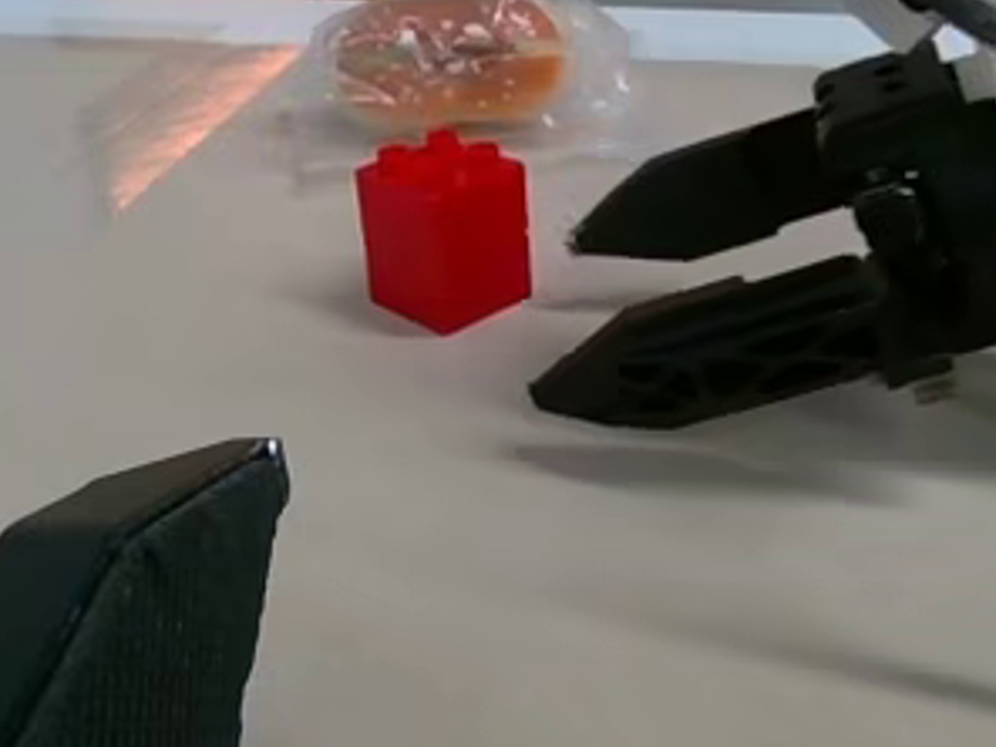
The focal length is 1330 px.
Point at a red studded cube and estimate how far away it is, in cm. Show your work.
Location: (445, 223)
Edge pixels: (434, 132), (459, 329)
Size in the image = sqrt((459 - 434)^2 + (329 - 132)^2) = 199 px
Real size ≈ 5.0 cm
Distance from the camera = focal length * real size / size in the image = 1330 * 5.0 / 199 = 33.4 cm
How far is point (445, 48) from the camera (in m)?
0.450
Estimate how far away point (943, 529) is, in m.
0.260
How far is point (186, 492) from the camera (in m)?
0.085
